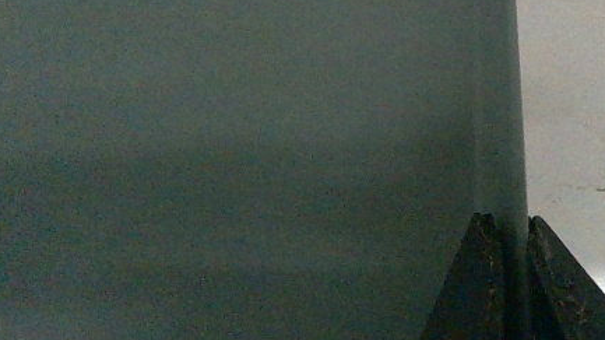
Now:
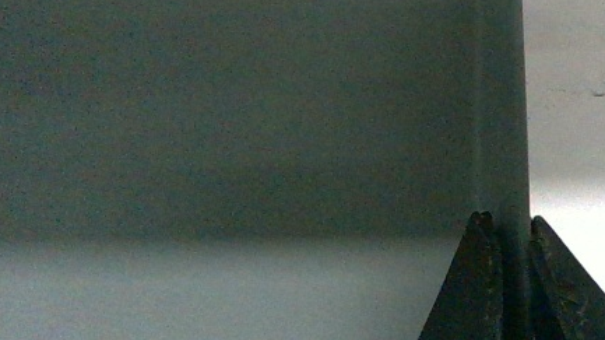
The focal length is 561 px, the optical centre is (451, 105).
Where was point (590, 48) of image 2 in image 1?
[592, 146]
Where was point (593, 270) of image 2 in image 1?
out of view
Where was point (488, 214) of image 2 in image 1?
on the gripper
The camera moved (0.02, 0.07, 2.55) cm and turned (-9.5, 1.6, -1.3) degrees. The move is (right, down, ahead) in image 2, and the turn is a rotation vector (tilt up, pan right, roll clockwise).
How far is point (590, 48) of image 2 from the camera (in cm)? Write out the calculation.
Same point in image 1: (592, 146)
Lens distortion: small
With the camera's turn undone = (592, 146) rotated by (9.5, -1.6, 1.3) degrees = (576, 56)
Disparity in x = 576 - 590 = -14 px
Pixels from centre = 576 - 451 = 125 px
Depth = (focal length * move right - pixels from centre * move ahead) / disparity = (561 * 0.02 - 125 * 2.55) / (-14) = (11.22 - 318.75) / (-14) = -307.53 / (-14) = 22.0 cm
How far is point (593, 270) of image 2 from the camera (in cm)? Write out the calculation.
Same point in image 1: out of view, so can't triangulate
Estimated depth ≈ 16.9 cm
